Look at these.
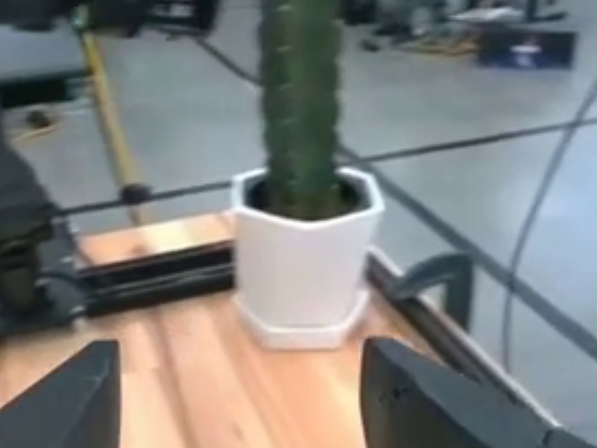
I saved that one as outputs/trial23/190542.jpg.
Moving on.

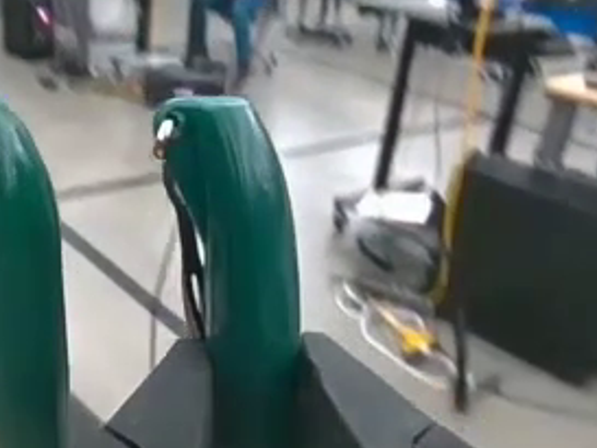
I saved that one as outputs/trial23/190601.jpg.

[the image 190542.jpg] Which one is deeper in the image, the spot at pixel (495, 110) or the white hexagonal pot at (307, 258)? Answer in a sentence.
When the white hexagonal pot at (307, 258) and the spot at pixel (495, 110) are compared by camera distance, the farther is the spot at pixel (495, 110).
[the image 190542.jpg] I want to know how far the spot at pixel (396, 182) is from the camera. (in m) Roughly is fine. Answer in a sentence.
Measured from the camera, the spot at pixel (396, 182) is 3.1 m away.
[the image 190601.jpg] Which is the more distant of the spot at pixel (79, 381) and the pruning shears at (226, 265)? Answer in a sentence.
As for the spot at pixel (79, 381) and the pruning shears at (226, 265), the farther away is the spot at pixel (79, 381).
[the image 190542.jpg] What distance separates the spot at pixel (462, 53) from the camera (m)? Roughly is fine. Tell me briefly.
The depth of the spot at pixel (462, 53) is 4.9 m.
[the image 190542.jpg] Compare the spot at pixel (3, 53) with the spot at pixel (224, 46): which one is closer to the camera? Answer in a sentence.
Measured from the camera, the closer of the spot at pixel (3, 53) and the spot at pixel (224, 46) is the spot at pixel (3, 53).
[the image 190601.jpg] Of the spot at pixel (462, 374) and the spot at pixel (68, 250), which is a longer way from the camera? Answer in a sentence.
When the spot at pixel (462, 374) and the spot at pixel (68, 250) are compared by camera distance, the farther is the spot at pixel (68, 250).
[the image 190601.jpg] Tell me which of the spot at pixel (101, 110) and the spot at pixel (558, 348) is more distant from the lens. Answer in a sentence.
Comparing the spot at pixel (558, 348) and the spot at pixel (101, 110), the more distant object is the spot at pixel (101, 110).
